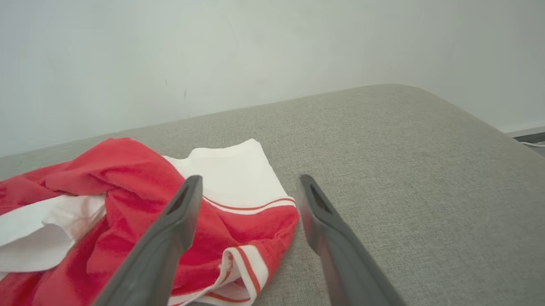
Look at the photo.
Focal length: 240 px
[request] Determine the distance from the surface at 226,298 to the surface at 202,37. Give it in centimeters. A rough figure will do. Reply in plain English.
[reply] The surface at 226,298 and the surface at 202,37 sit about 49 centimeters from each other.
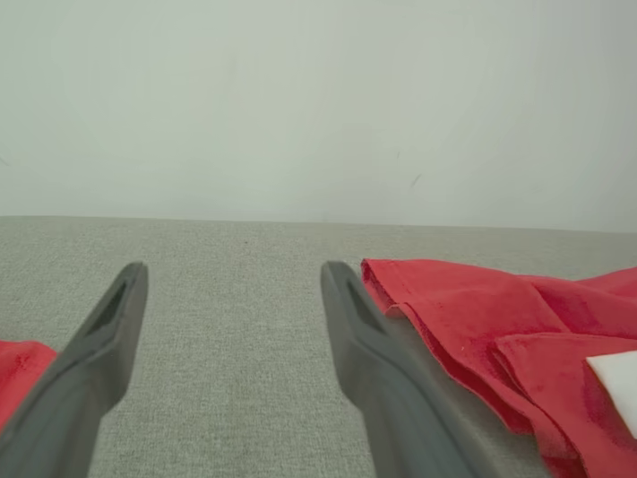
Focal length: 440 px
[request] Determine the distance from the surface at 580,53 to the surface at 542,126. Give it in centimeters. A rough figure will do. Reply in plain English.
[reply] The surface at 580,53 and the surface at 542,126 sit about 9 centimeters from each other.
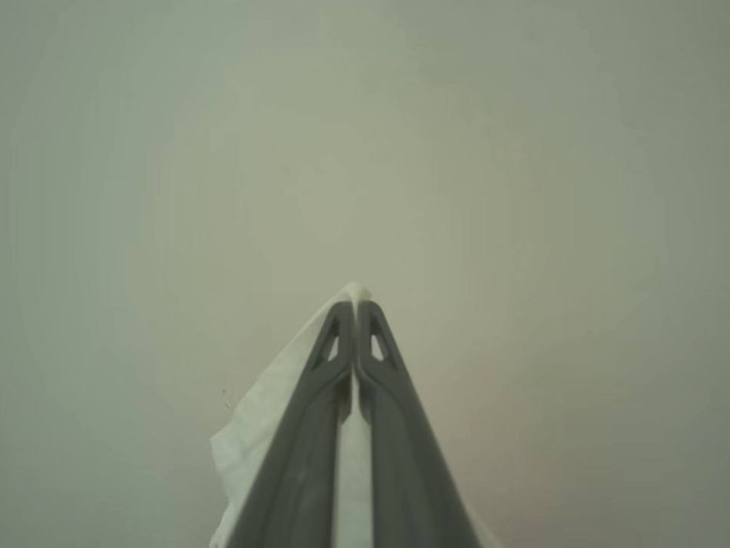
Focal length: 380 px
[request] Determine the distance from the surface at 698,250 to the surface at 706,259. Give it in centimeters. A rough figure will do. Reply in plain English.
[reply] The surface at 698,250 and the surface at 706,259 sit about 1 centimeter from each other.
